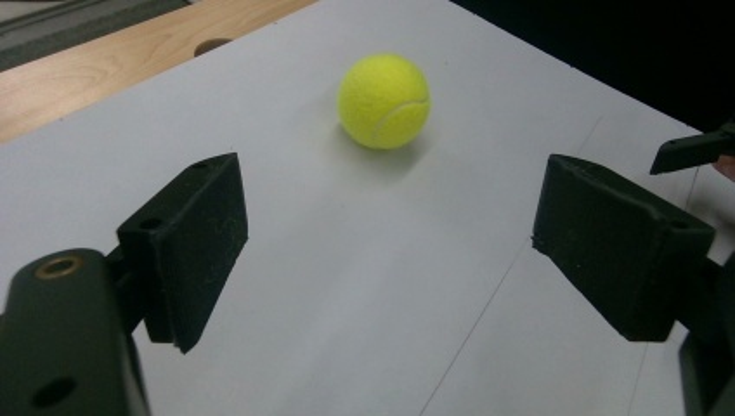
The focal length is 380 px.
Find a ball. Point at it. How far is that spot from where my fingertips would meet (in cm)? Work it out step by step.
Where the fingertips would meet: pixel (383, 191), depth ≈ 10.8 cm
Ball: pixel (385, 101), depth ≈ 24.3 cm
Ahead = object depth − fingertip depth = 24.3 − 10.8 = 13.5 cm
Right of the fingertips ≈ 0.7 cm
Down from the fingertips ≈ -6.4 cm
Straight-line distance = √(ahead² + right² + down²) = √(13.5² + 0.7² + (-6.4)²) = 15.0 cm
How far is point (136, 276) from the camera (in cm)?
7.0
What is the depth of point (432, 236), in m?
0.252
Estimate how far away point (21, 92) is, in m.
0.294
